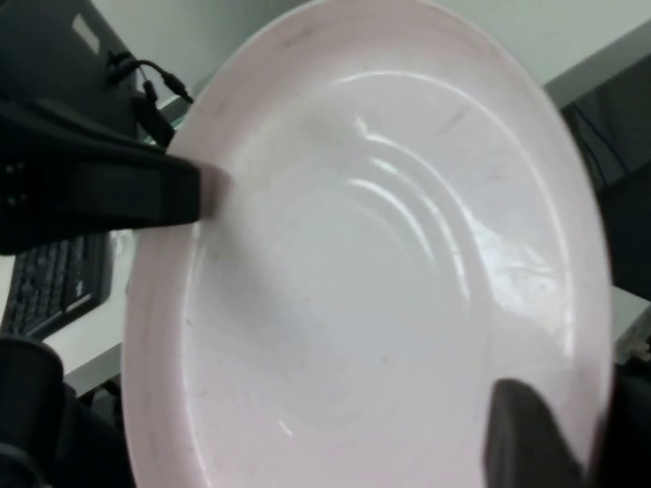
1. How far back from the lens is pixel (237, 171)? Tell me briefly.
About 23.3 cm.
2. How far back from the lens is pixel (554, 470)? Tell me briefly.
About 8.5 cm.
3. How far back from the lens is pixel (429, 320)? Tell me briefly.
About 16.7 cm.
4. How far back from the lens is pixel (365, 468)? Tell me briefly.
About 17.2 cm.
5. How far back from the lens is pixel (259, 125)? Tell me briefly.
About 21.3 cm.
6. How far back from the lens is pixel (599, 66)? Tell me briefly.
About 53.8 cm.
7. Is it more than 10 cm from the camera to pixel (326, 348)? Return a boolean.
True
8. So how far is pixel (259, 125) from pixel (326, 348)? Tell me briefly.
Roughly 8.0 cm.
